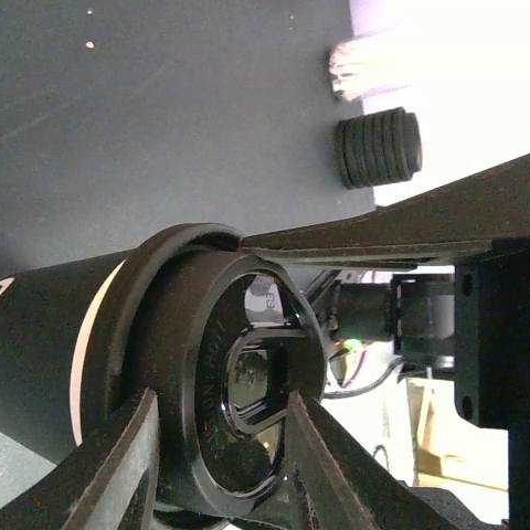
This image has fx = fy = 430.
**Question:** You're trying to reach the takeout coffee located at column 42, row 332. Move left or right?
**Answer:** Left

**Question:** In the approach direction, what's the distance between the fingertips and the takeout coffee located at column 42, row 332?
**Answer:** 25 millimetres

